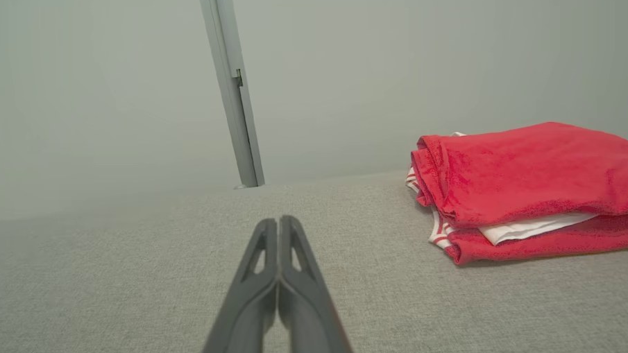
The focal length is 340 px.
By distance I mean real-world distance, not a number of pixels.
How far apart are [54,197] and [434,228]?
0.924 meters

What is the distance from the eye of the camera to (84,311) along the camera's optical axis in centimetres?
25.6

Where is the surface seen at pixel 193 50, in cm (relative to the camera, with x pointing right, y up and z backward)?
(-24.8, 25.8, -69.2)

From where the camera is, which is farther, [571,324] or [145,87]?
[145,87]

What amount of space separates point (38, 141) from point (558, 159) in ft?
3.217

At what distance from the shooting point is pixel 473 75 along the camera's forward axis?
704 mm

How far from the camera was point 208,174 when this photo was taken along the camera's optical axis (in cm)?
80.1

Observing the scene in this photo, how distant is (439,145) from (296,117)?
0.397 metres

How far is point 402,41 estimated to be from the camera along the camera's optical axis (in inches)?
26.74

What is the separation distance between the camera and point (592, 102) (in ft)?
2.353

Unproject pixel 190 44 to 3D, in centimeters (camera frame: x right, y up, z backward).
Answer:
(-25.2, 26.9, -68.7)

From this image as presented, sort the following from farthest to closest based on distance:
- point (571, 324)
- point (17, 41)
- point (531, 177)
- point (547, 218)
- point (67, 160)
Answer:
point (67, 160), point (17, 41), point (531, 177), point (547, 218), point (571, 324)

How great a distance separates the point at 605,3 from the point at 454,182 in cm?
55.3

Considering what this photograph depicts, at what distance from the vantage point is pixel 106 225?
0.409 meters

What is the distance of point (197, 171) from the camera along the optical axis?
31.43 inches

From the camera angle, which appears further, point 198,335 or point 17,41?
point 17,41

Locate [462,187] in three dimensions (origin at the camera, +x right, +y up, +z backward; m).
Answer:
(0.141, -0.011, -0.349)

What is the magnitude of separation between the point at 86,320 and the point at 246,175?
576 millimetres

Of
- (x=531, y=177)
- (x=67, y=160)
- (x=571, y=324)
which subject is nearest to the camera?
(x=571, y=324)

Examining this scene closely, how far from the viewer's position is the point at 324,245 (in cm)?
31.7

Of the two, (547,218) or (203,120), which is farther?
(203,120)

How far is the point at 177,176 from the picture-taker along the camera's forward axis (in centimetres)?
80.1

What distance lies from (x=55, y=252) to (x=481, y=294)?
16.62 inches
